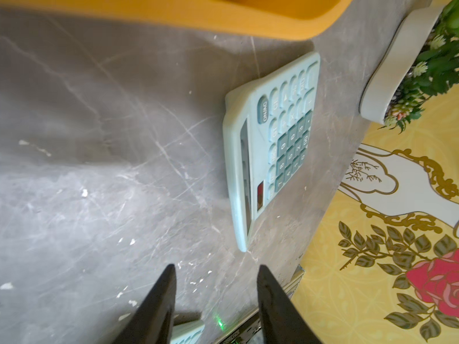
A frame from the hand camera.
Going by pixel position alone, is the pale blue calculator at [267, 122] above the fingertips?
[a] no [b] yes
b
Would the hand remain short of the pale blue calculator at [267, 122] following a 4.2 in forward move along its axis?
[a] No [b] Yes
a
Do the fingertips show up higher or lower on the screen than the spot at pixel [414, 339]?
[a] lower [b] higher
b
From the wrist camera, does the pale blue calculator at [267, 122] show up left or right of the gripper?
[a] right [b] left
a
